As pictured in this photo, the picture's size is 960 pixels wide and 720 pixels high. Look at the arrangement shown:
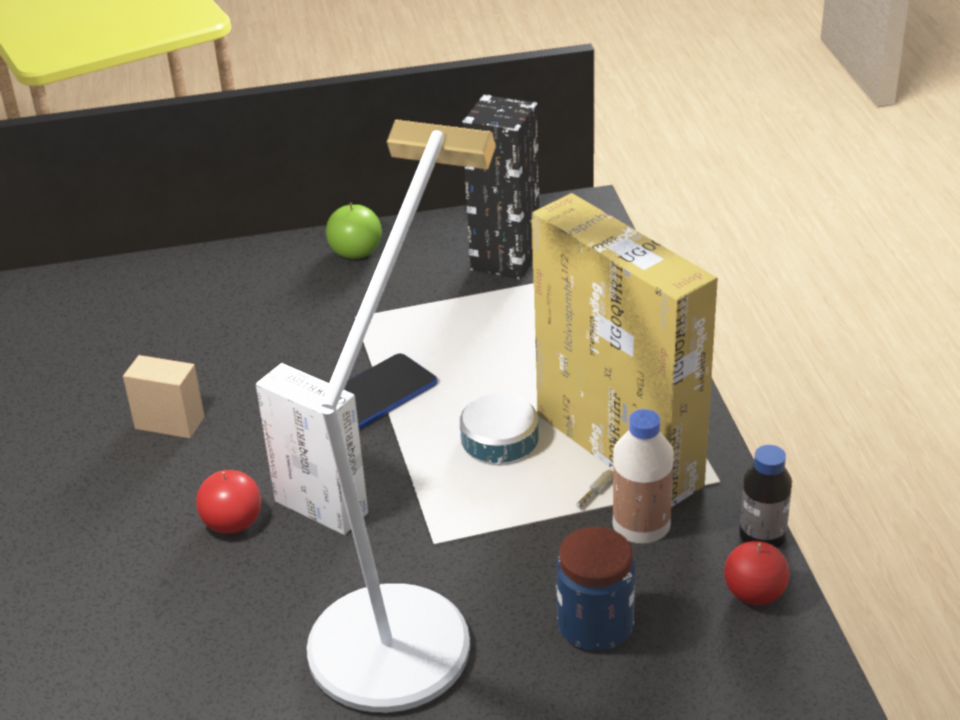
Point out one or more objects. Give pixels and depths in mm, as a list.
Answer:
- plug (596, 487): 1630 mm
- bottle (766, 498): 1522 mm

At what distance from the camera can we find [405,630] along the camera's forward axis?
1476 millimetres

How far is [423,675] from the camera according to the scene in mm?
1432

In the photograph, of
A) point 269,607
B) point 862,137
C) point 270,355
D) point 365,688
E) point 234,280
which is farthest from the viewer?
point 862,137

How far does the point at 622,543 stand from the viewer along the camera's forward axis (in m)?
1.44

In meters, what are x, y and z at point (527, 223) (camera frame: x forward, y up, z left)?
(1.928, 0.167, -0.058)

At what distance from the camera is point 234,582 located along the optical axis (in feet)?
5.12

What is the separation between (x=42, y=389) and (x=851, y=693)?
969 millimetres

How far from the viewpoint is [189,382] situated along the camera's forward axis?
1.71 metres

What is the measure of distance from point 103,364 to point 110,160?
37.7cm

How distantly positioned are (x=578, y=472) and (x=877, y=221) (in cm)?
186.2

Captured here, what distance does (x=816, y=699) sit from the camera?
1.42m

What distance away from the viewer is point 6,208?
2118 millimetres

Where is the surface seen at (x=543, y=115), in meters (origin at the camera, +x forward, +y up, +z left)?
(2.196, 0.342, -0.089)

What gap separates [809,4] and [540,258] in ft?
9.20

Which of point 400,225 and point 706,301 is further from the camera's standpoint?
point 706,301

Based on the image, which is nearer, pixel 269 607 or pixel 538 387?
pixel 269 607

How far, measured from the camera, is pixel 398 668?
1.44m
